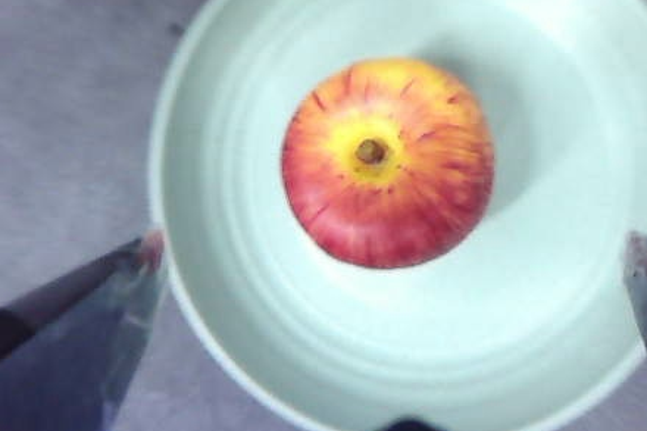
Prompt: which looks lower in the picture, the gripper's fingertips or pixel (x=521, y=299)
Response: pixel (x=521, y=299)

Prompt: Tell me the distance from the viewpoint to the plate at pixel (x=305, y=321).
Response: about 26.0 centimeters

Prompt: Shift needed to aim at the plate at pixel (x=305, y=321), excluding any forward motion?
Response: 3.7 centimeters left / 9.5 centimeters down

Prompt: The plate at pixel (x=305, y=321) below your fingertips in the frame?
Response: yes

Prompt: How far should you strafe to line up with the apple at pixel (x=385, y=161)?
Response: 0.4 centimeters left

